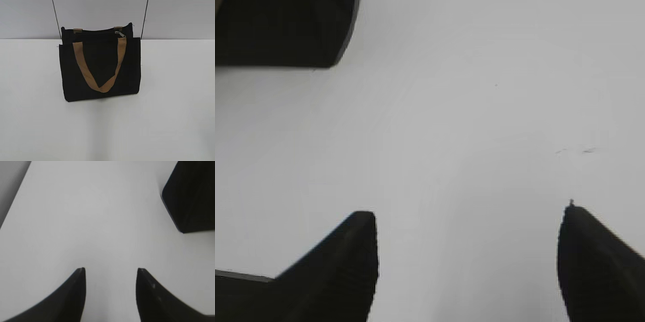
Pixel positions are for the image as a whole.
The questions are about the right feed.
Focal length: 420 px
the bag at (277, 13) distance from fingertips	15.0 inches
